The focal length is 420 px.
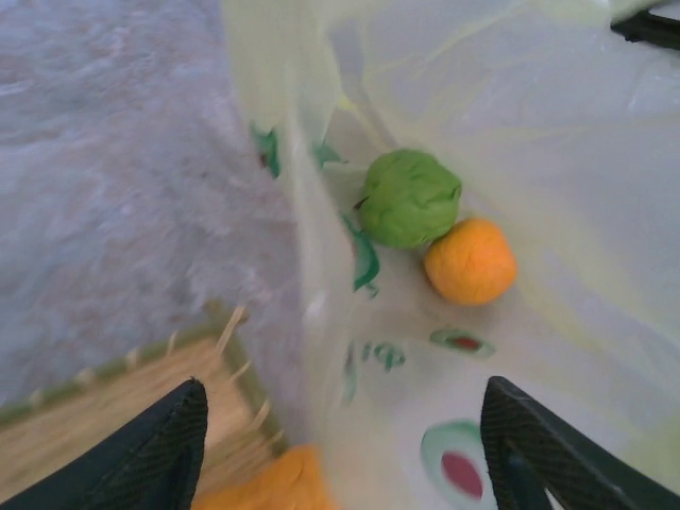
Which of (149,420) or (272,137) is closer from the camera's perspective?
(149,420)

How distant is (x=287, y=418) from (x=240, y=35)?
322 mm

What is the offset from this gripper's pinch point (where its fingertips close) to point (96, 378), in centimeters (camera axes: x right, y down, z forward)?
(-11.0, 2.2, 8.9)

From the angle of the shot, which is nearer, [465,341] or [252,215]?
[252,215]

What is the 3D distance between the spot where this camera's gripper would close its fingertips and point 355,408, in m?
0.164

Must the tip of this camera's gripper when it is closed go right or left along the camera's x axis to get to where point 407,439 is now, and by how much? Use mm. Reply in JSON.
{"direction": "right", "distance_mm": 41}

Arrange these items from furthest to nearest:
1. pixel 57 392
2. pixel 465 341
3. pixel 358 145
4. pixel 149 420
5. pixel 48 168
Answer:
1. pixel 358 145
2. pixel 465 341
3. pixel 48 168
4. pixel 57 392
5. pixel 149 420

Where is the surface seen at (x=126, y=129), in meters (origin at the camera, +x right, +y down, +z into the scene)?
(-0.138, -0.083, 0.269)

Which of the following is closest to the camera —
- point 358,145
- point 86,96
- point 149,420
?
point 149,420

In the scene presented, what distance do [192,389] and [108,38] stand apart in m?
0.312

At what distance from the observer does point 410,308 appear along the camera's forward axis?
30.6 cm

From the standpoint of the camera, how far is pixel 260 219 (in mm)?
283

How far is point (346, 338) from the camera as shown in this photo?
0.270 m

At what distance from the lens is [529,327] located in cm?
35.4

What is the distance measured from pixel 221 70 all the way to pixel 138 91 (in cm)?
7.4

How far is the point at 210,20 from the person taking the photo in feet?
1.176

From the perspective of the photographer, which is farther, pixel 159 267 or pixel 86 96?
pixel 86 96

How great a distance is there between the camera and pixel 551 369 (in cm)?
34.2

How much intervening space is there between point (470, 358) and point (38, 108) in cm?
32.9

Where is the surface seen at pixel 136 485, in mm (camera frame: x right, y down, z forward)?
(-32, 36, 65)

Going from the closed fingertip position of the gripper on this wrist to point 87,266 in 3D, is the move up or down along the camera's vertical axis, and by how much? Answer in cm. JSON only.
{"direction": "up", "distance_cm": 2.8}

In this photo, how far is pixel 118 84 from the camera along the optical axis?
11.12 inches

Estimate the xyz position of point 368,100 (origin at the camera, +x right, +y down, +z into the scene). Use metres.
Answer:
(0.029, -0.153, 0.408)

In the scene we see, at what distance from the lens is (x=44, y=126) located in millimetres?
244

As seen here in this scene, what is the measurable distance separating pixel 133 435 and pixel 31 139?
0.242 m

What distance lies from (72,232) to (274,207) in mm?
123

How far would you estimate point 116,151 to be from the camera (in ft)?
0.845
